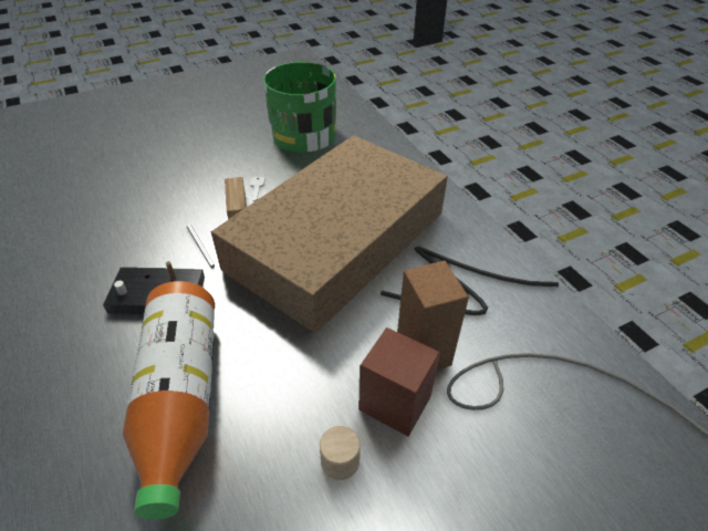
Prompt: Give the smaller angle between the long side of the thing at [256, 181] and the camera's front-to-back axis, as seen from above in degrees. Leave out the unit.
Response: 1

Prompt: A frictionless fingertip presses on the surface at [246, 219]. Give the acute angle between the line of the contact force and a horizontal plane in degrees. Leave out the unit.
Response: 90

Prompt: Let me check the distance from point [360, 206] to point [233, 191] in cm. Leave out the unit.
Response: 17.0

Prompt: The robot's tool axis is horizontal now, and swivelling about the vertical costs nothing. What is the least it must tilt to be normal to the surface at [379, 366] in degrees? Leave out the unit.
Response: 89

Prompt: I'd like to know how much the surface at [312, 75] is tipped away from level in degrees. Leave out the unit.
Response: 90

